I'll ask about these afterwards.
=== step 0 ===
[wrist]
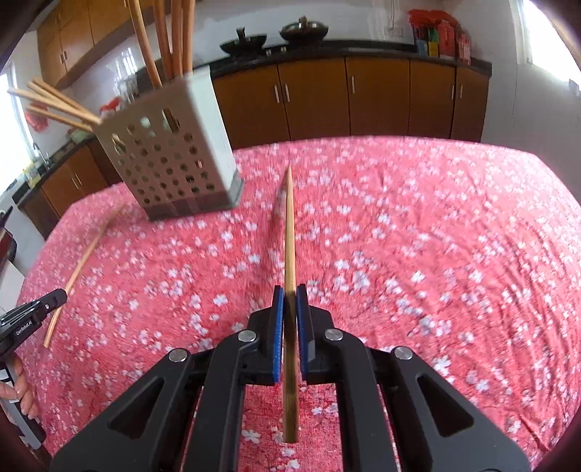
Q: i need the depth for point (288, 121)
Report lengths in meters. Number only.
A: 1.209
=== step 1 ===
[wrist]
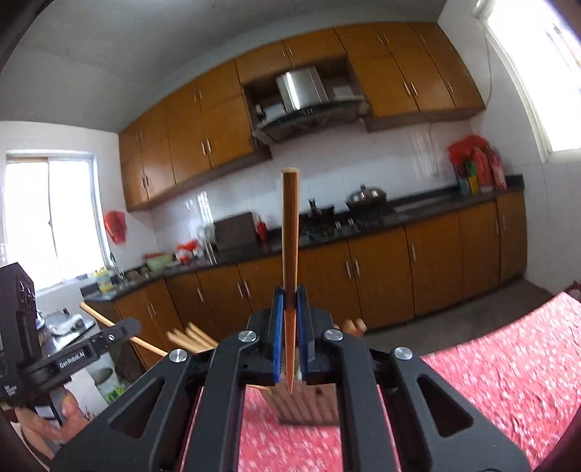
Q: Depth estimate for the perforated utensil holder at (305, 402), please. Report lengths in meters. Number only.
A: 0.271
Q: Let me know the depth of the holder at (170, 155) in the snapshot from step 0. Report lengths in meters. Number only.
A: 0.182
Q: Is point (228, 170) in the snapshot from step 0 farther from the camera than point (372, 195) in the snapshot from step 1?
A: No.
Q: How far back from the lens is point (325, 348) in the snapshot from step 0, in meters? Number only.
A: 0.075
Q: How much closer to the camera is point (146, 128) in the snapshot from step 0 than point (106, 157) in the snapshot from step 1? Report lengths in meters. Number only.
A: 1.560
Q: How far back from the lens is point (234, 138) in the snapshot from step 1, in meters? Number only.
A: 1.598
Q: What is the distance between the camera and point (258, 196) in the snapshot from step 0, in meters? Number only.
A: 0.241
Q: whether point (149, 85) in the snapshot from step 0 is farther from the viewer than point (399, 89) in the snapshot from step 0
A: Yes.
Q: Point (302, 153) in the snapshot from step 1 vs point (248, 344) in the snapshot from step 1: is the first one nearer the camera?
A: No.
